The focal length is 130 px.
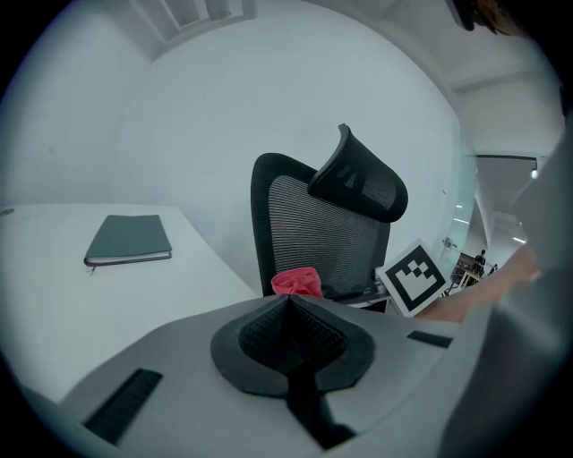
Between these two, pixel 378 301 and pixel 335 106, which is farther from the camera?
pixel 335 106

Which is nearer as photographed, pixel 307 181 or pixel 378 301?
pixel 378 301

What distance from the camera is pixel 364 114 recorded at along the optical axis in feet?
1.75

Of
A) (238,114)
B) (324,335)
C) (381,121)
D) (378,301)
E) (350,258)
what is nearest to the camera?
(324,335)

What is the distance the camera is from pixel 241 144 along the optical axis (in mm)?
498

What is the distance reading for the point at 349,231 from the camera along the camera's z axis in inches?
13.24

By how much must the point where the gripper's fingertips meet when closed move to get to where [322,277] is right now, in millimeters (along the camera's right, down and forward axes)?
(72, 61, 185)

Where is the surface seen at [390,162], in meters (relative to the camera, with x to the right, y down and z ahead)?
(0.594, -0.381, 0.622)

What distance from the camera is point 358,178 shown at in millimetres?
290

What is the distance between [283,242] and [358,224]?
0.23 metres

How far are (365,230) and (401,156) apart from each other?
69.0 cm

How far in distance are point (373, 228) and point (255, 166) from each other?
39.2 centimetres

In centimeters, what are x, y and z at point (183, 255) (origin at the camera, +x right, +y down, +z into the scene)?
(-19.8, 5.2, 21.9)

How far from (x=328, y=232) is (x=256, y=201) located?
0.18 meters

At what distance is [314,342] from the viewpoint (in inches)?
2.86

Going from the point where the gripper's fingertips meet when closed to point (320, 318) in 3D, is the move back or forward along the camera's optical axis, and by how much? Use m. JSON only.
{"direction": "back", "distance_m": 0.040}

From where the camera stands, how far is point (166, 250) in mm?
185

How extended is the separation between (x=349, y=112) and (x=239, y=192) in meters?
0.68

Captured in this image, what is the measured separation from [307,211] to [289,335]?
0.23 m

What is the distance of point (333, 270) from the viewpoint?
1.017ft

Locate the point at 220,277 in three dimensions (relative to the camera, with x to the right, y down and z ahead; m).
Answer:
(-0.112, 0.083, 0.205)

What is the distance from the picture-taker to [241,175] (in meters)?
0.53

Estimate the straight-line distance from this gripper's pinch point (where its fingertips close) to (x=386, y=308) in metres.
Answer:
0.10

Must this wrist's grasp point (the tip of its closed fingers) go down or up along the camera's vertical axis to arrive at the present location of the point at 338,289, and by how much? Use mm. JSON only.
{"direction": "down", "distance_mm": 105}

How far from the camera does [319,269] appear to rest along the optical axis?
0.29 meters

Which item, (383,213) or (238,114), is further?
(238,114)

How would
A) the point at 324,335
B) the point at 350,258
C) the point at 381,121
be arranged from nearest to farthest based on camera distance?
the point at 324,335
the point at 350,258
the point at 381,121
